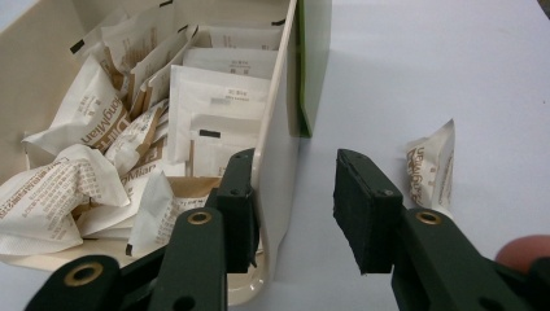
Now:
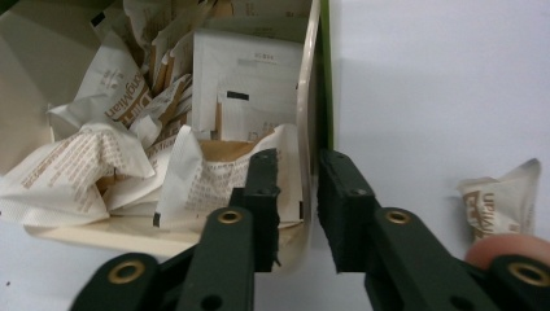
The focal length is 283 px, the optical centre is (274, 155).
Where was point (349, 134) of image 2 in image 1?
[327, 107]
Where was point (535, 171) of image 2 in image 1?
[452, 129]
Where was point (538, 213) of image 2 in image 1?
[463, 173]
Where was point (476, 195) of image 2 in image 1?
[414, 150]
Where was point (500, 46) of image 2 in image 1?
[459, 50]
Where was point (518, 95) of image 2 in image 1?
[465, 88]
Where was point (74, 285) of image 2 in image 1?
hidden
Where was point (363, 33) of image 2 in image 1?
[350, 31]
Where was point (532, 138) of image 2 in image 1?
[469, 120]
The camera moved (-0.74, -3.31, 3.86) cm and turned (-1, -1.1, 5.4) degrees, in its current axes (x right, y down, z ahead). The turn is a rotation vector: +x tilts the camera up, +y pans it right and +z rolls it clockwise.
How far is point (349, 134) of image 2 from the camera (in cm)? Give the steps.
Same point in image 1: (327, 107)
Lens distortion: small
Without the rotation = (327, 107) rotated by (1, 1.1, -5.4) degrees = (328, 97)
Disparity in y = 97 - 134 = -37 px
Pixels from centre = 97 - 155 = -58 px
Depth = (focal length * move down - pixels from centre * move ahead) / disparity = (283 * (-3.31) - (-58) * 3.86) / (-37) = (-936.73 - (-223.88)) / (-37) = -712.85 / (-37) = 19.3 cm
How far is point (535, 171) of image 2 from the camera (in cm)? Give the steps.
Same point in image 1: (452, 129)
Lens distortion: small
Without the rotation = (452, 129) rotated by (1, 1.1, -5.4) degrees = (457, 107)
Disparity in x = 457 - 535 = -78 px
Pixels from centre = 457 - 274 = 183 px
Depth = (focal length * move right - pixels from centre * move ahead) / disparity = (283 * (-0.74) - 183 * 3.86) / (-78) = (-209.42 - 706.38) / (-78) = -915.8 / (-78) = 11.7 cm
